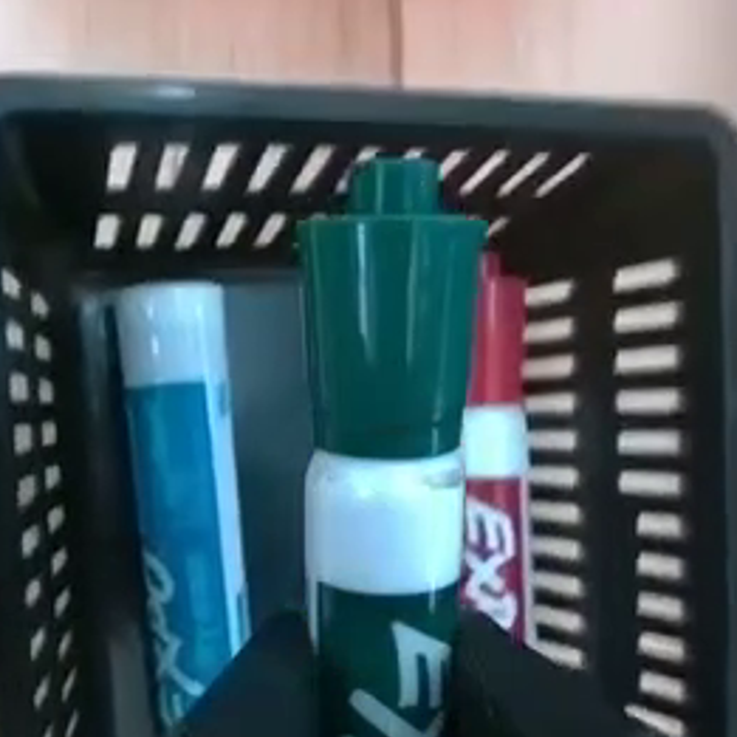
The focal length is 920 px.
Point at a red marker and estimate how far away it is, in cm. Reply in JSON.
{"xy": [504, 453], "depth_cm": 16.8}
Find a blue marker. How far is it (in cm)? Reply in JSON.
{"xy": [179, 509], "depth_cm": 15.2}
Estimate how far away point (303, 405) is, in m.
0.171
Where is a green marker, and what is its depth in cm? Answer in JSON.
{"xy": [376, 481], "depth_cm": 8.9}
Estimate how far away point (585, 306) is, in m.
0.164
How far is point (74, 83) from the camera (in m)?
0.111
